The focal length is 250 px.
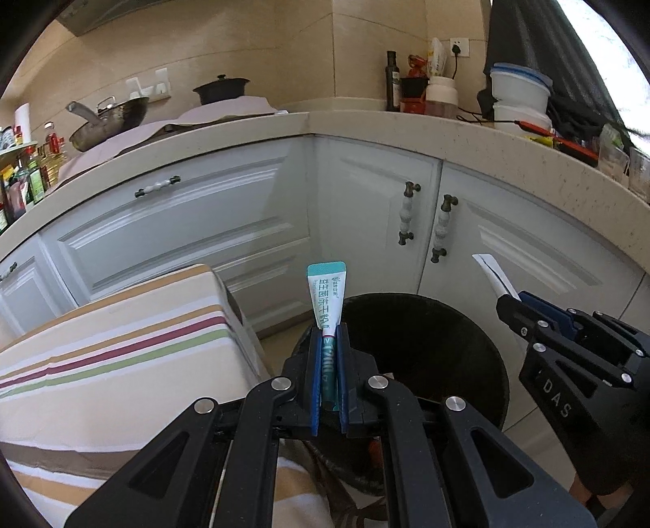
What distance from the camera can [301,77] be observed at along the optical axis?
2.361ft

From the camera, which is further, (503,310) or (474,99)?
(474,99)

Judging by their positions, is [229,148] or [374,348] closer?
[374,348]

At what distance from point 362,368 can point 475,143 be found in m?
0.300

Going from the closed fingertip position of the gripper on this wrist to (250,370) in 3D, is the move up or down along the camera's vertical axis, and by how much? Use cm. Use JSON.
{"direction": "down", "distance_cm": 5.7}

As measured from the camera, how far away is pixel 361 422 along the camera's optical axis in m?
0.065

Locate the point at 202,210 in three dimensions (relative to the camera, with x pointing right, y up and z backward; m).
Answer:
(-0.315, 0.156, -0.556)

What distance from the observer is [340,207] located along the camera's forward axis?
24.70 inches

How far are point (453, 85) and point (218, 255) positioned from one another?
2.909 feet

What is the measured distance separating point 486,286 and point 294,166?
0.540 m

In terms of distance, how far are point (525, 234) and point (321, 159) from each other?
0.525 meters

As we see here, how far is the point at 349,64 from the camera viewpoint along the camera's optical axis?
0.568 meters

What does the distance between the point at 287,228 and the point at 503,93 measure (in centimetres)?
74.1

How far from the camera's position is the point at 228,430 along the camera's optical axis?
62 millimetres

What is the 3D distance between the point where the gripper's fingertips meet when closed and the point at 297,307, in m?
0.800

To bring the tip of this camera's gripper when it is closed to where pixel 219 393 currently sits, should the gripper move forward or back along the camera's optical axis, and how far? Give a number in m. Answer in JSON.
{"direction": "forward", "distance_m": 0.040}

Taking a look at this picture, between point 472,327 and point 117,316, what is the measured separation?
0.483 m

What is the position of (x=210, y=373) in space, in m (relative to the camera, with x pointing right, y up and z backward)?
(-0.101, -0.087, -0.185)

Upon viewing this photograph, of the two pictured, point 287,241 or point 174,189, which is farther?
point 287,241

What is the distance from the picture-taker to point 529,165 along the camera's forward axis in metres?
0.188

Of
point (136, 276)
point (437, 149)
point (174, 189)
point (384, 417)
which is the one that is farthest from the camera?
point (136, 276)

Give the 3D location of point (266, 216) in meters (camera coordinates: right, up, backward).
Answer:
(-0.172, 0.156, -0.664)

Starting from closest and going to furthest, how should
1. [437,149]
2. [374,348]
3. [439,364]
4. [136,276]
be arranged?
[437,149], [439,364], [374,348], [136,276]

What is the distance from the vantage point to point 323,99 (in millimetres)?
661

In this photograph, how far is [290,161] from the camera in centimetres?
61.0

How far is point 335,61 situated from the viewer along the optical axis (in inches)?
21.52

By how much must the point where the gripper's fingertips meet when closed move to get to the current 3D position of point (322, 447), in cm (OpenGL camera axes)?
(-0.6, -14.3, -7.8)
